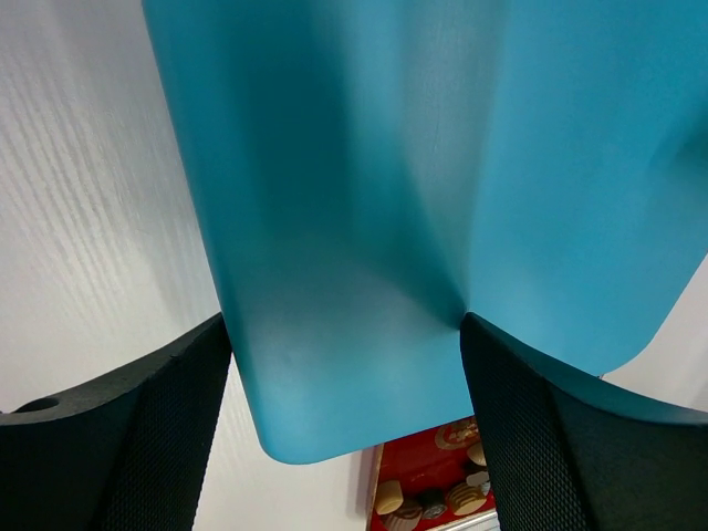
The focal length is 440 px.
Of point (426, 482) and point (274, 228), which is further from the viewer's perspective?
point (426, 482)

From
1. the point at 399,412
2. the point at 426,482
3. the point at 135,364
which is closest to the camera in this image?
the point at 135,364

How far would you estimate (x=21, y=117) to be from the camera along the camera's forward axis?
13.0 centimetres

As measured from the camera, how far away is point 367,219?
0.364 ft

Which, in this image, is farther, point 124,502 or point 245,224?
point 245,224

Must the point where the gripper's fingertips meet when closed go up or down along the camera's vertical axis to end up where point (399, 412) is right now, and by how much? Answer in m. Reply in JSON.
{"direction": "down", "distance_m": 0.037}

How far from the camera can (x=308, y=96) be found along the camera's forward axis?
0.089 m

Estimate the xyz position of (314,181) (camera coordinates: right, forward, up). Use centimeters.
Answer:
(-0.9, 10.1, 2.0)

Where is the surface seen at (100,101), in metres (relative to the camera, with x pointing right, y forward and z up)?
(-0.079, 0.133, 0.052)

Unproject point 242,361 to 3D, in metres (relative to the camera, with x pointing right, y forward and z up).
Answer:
(-0.034, 0.130, -0.028)

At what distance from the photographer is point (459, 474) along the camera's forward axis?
14.65 inches

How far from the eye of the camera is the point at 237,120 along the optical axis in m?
0.088

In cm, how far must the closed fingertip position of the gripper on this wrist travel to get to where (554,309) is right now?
7.6

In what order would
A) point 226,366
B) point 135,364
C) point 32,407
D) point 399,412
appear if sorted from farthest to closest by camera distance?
point 399,412
point 226,366
point 135,364
point 32,407

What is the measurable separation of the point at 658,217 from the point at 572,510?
0.111 m

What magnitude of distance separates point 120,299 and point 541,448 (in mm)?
163

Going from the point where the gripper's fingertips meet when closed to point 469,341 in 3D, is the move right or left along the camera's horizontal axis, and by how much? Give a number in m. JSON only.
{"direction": "right", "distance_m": 0.038}

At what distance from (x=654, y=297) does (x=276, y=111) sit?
0.539ft

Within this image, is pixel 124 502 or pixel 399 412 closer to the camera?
pixel 124 502

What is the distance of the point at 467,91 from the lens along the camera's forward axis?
9.9cm

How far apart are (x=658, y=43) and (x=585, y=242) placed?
0.191 ft

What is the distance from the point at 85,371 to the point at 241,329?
11.8cm

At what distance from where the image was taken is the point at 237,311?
0.116 m

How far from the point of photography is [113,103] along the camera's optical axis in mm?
135

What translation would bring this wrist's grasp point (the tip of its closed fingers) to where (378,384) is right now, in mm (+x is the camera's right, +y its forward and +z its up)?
(12, 2, -22)

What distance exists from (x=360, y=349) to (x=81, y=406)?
83 millimetres

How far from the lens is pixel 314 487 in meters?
0.317
